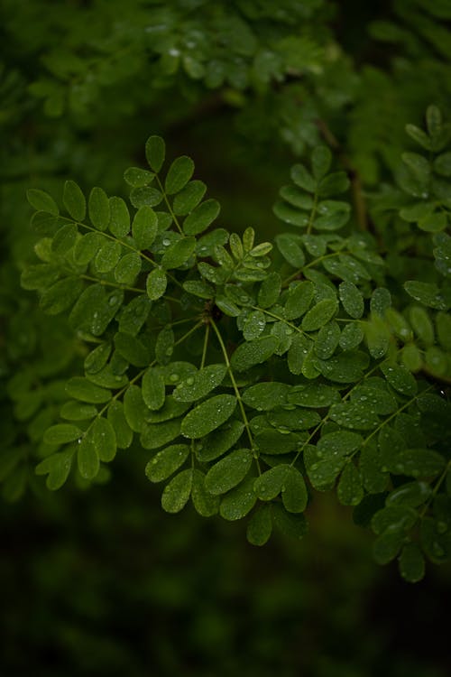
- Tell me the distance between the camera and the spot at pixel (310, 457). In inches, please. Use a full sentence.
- Seen from the camera, the spot at pixel (310, 457) lies at a depth of 13.4 inches.
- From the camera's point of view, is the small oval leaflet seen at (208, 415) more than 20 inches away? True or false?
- False.
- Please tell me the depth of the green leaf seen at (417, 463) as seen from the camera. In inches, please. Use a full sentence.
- From where the picture was taken, the green leaf seen at (417, 463) is about 12.7 inches away.
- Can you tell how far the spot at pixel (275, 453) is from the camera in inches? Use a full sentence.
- From the viewpoint of this photo, the spot at pixel (275, 453) is 13.4 inches away.
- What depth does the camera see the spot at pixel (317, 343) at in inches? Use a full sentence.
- Judging by eye, the spot at pixel (317, 343) is 13.6 inches from the camera.
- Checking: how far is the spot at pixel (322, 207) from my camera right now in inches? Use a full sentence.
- Along the camera's viewing axis, the spot at pixel (322, 207) is 16.4 inches out.
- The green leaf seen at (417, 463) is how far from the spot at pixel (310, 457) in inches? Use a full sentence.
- As the crow flies, the spot at pixel (310, 457) to the green leaf seen at (417, 463) is 1.5 inches.
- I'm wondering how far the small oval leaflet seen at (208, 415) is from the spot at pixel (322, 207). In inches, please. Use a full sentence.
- As the crow flies, the spot at pixel (322, 207) to the small oval leaflet seen at (208, 415) is 5.0 inches.
